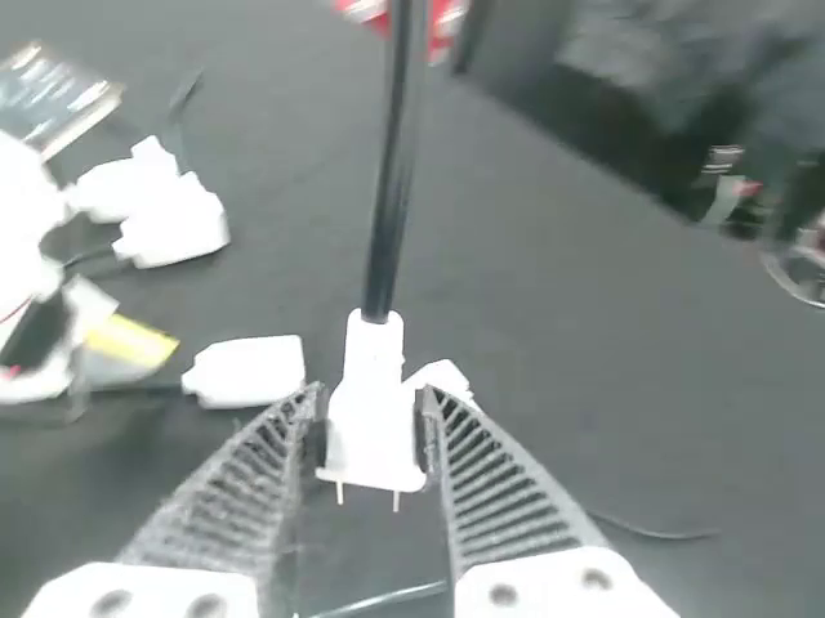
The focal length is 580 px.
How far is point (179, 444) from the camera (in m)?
0.291
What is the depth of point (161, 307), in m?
0.330
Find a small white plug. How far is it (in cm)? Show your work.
Position in the image: (239, 372)
Opposite edges: (182, 377), (304, 368)
Apparent span = √((304 - 182)² + (377 - 368)²) = 122 px
True span ≈ 6.2 cm
Distance from the camera = focal length × true span / apparent span = 580 × 6.2 / 122 = 29.5 cm
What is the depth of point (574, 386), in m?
0.345
